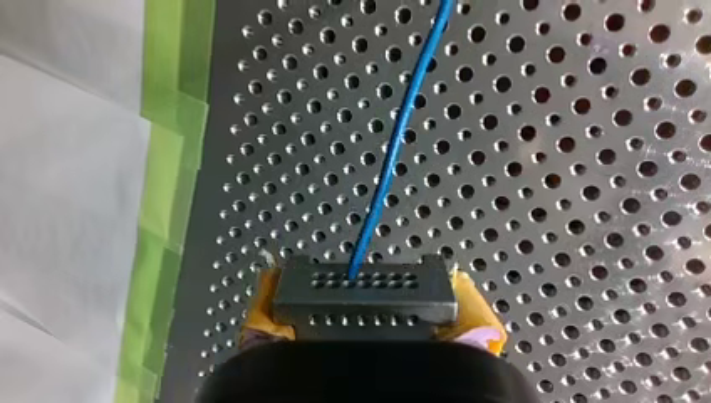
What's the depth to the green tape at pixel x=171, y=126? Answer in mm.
341
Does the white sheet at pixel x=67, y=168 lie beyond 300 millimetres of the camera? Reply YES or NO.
YES
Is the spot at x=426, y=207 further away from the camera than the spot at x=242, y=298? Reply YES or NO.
NO
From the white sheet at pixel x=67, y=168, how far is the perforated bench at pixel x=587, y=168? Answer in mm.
368
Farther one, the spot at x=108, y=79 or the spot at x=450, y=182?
spot at x=108, y=79
